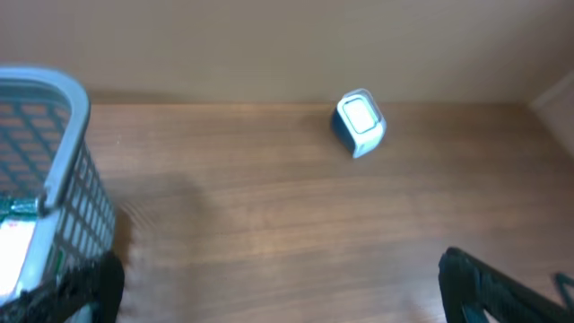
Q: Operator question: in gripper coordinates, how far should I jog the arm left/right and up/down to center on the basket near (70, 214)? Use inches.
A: 9.0 to the left and 4.3 down
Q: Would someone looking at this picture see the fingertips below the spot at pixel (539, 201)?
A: yes
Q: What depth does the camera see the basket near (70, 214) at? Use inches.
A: 11.9
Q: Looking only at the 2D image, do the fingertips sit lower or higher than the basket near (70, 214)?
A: lower
